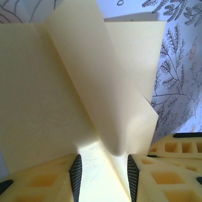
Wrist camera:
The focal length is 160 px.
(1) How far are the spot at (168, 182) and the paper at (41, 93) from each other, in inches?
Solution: 2.6 in
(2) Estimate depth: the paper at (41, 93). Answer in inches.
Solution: 2.6 in
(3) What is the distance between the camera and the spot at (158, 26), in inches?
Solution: 3.9 in
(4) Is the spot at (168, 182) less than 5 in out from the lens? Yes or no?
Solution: yes
